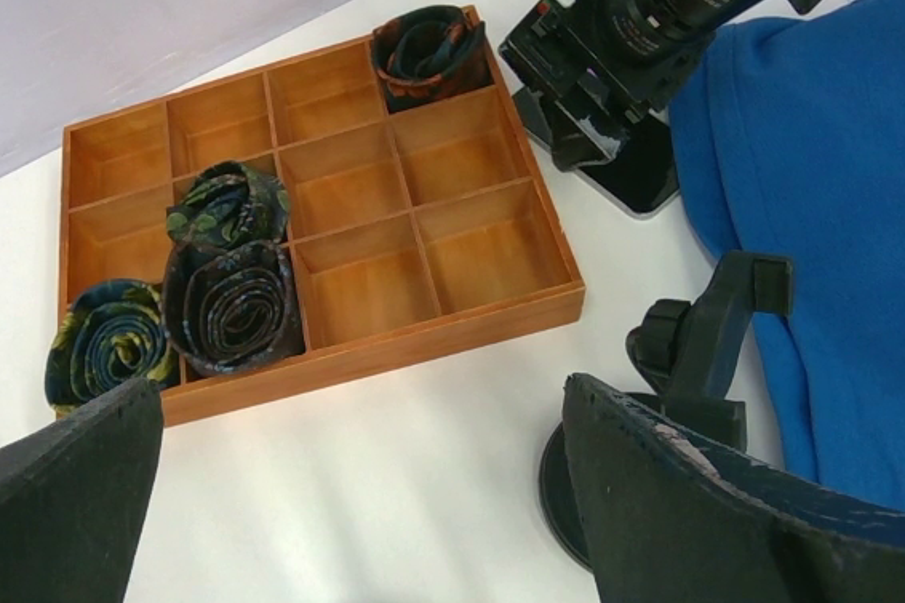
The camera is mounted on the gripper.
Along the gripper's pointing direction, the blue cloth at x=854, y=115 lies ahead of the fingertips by 28.8 centimetres.
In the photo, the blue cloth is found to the right of the gripper.
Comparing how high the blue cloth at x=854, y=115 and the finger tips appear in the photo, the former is higher.
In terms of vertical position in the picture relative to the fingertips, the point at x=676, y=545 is further down.
